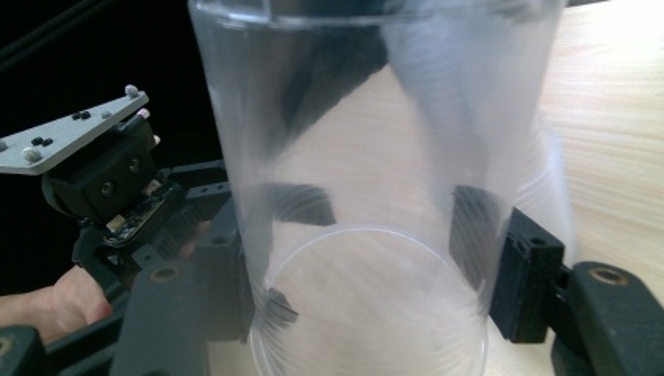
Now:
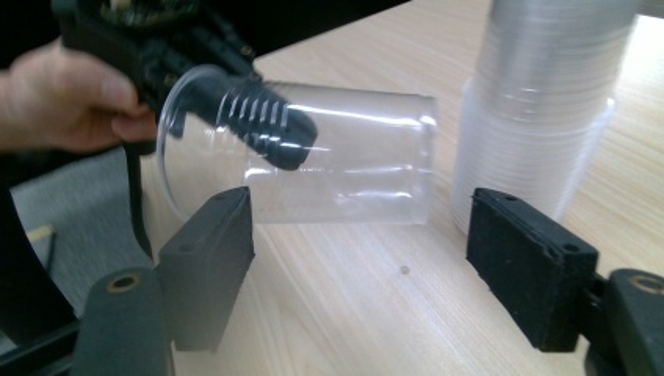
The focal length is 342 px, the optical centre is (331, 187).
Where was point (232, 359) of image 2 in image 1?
out of view
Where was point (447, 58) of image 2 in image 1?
hidden
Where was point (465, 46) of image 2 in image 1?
hidden
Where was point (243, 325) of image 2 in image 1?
out of view
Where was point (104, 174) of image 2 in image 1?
hidden
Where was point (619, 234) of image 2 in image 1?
[646, 248]
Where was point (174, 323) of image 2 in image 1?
on the gripper
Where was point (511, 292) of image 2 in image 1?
on the gripper
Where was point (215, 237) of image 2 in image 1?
on the gripper
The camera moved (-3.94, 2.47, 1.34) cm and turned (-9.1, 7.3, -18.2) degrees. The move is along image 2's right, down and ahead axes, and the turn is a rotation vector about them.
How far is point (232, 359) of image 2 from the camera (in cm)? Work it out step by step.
In image 1: out of view, so can't triangulate
Depth ≈ 20.2 cm
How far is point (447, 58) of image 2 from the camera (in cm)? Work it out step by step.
In image 1: hidden, so can't triangulate
Depth ≈ 42.0 cm
